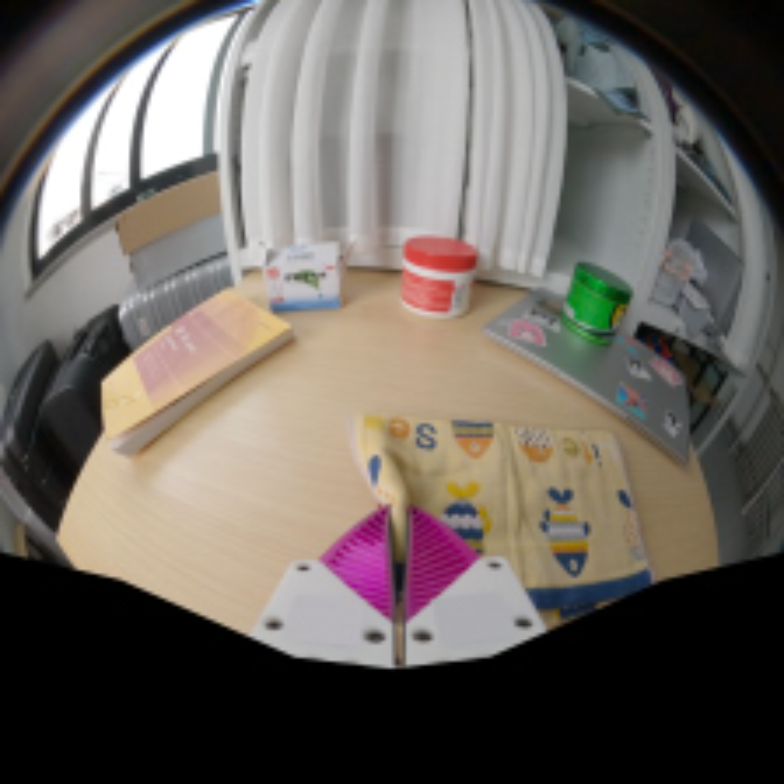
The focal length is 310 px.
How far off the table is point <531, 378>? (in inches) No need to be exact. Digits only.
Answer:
0
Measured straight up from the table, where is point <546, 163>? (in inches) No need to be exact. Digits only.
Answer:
9
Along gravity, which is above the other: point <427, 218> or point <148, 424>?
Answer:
point <427, 218>
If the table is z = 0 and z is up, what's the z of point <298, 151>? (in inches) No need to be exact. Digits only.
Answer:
9
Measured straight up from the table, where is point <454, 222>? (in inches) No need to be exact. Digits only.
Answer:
4
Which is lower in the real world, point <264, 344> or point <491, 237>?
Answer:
point <264, 344>
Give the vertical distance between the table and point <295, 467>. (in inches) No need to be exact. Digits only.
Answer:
0
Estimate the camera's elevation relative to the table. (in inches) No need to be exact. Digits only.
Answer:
8
